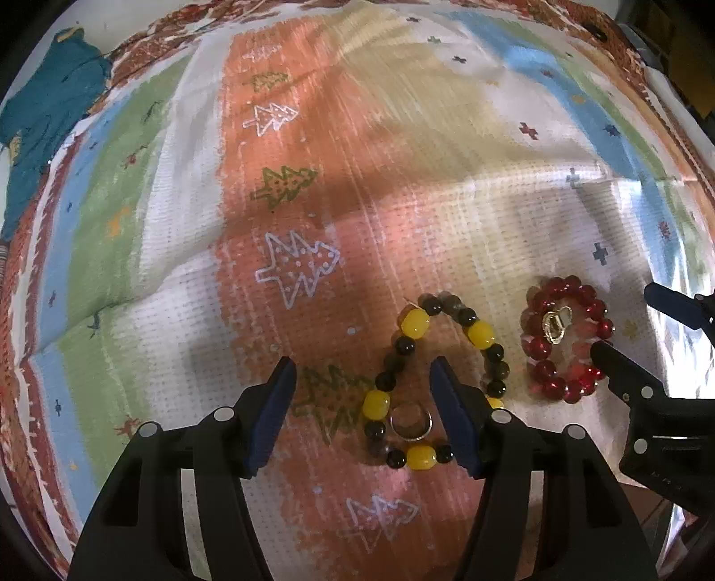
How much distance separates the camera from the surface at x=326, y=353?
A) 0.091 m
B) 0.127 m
B) 0.127 m
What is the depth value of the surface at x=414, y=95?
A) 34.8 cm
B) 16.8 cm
B) 16.8 cm
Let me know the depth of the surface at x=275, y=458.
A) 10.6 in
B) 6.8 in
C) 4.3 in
C) 4.3 in
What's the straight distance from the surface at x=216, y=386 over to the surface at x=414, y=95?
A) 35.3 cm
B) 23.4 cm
B) 23.4 cm
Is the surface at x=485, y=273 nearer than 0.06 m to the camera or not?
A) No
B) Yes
A) No
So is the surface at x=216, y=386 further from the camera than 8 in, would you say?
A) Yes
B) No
B) No
